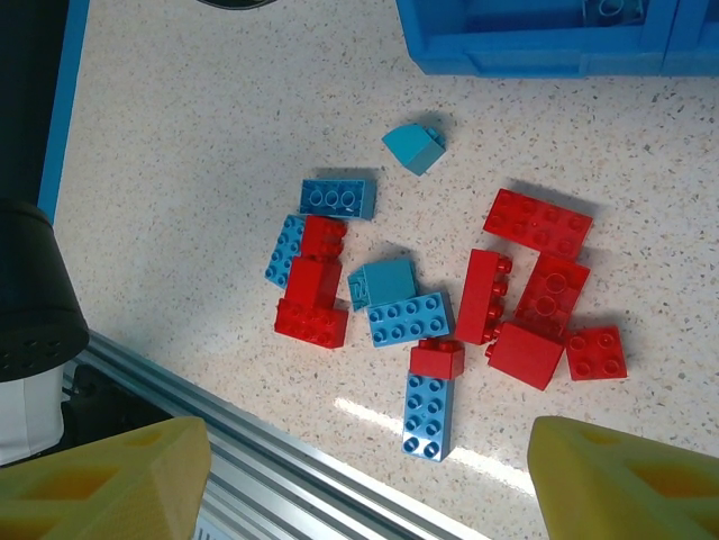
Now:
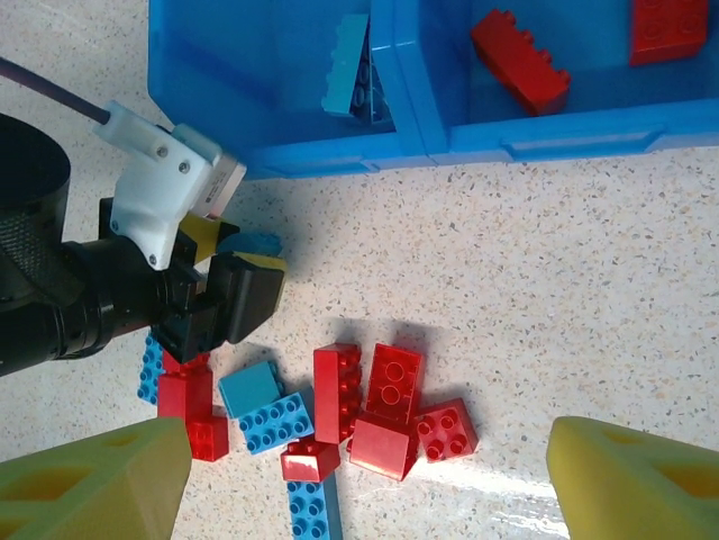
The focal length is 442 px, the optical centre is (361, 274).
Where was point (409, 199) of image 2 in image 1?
[601, 116]
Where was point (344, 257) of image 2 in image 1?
[513, 167]
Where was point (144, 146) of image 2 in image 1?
out of view
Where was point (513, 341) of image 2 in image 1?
[693, 275]
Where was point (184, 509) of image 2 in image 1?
[285, 392]
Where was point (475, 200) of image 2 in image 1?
[681, 124]
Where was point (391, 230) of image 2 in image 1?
[573, 145]
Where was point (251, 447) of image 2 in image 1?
[376, 338]
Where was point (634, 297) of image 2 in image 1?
out of view
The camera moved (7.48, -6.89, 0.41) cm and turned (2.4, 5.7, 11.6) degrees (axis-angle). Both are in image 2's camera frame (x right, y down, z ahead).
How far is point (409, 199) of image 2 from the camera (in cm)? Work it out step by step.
In image 1: (601, 116)
Lens distortion: small
Without the rotation = (601, 116) rotated by (-2.4, -5.7, -11.6) degrees = (512, 105)
Shift in x = 512 - 409 = 103 px
Pixels from centre = 512 - 361 = 151 px
Depth = (focal length × move right - pixels from centre × move ahead) / shift = (442 × 7.48 - 151 × 0.41) / 103 = (3306.16 - 61.91) / 103 = 3244.25 / 103 = 31.5 cm
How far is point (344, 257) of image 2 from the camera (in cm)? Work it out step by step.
In image 1: (513, 167)
Lens distortion: small
Without the rotation = (513, 167) rotated by (-2.4, -5.7, -11.6) degrees = (443, 166)
Shift in x = 443 - 344 = 99 px
Pixels from centre = 443 - 361 = 82 px
Depth = (focal length × move right - pixels from centre × move ahead) / shift = (442 × 7.48 - 82 × 0.41) / 99 = (3306.16 - 33.62) / 99 = 3272.54 / 99 = 33.1 cm
